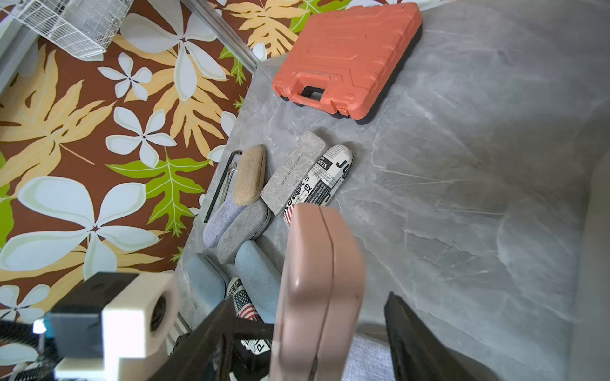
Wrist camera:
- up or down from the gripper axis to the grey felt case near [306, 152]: Down.
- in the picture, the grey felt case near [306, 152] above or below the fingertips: Above.
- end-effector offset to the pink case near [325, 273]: Right by 0.008 m, up by 0.026 m, back by 0.004 m.
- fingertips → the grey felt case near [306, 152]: 0.327 m.
